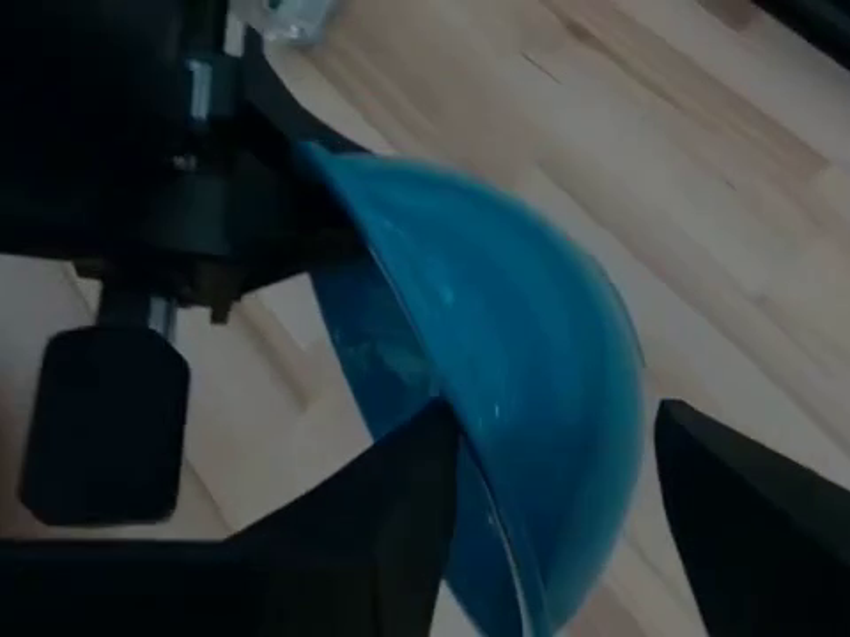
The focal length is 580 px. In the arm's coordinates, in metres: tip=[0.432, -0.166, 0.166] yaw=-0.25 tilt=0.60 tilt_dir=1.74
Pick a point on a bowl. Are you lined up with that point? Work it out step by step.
Bowl: at (496, 354)
Where the gripper would land if it went straight down: (558, 419)
Offset right in the image ≈ -0.009 m
Offset up in the image ≈ 0.012 m
Image right, in the arm's axes = (cos(yaw), sin(yaw)) = (cos(-0.25), sin(-0.25)) = (0.969, -0.247)
Image up, in the arm's axes = (-sin(yaw), cos(yaw)) = (0.247, 0.969)
Move = offset right × image right + offset up × image up = -0.009 × (0.969, -0.247) + 0.012 × (0.247, 0.969) = (-0.006, 0.014) m
Target = tip + move = (0.432, -0.166) + (-0.006, 0.014) = (0.426, -0.152) m
Distance to move = √((-0.006)² + 0.014²) = 0.015 m
Lined up (within 0.02 m)? 0.015 < 0.02, so yes
